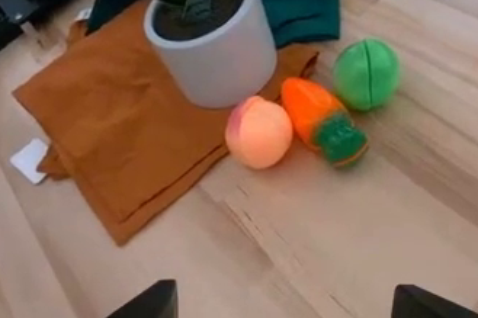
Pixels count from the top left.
With a barrier placed midway between the green ball at pixel x=366, y=67 and the peach-coloured ball at pixel x=260, y=132, which side of it in the image, left or right, would the arm reach to grab the green ball at pixel x=366, y=67? Right
Suppose the peach-coloured ball at pixel x=260, y=132 got nudged directly away from the green ball at pixel x=366, y=67. Would it move to the right or left in the image? Left
